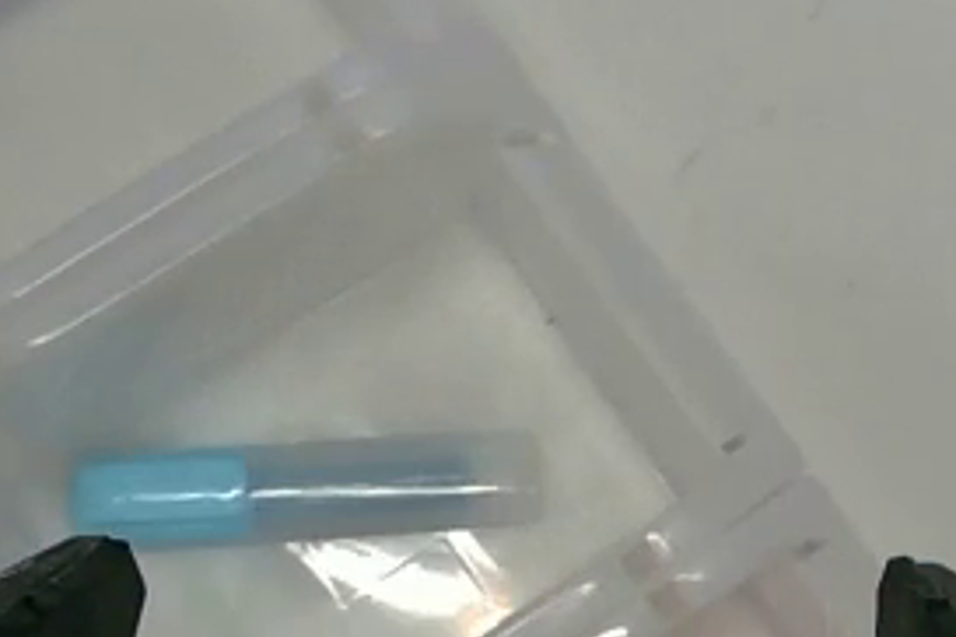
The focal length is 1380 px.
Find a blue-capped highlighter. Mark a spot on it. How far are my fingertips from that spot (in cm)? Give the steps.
Where the fingertips would meet: pixel (497, 579), depth ≈ 14.9 cm
Blue-capped highlighter: pixel (369, 484), depth ≈ 35.6 cm
Ahead = object depth − fingertip depth = 35.6 − 14.9 = 20.7 cm
Right of the fingertips ≈ -4.1 cm
Down from the fingertips ≈ -0.1 cm
Distance = √(ahead² + right² + down²) = √(20.7² + (-4.1)² + (-0.1)²) = 21.1 cm
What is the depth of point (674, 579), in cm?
28.4
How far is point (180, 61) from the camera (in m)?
0.376
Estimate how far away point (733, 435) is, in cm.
32.7
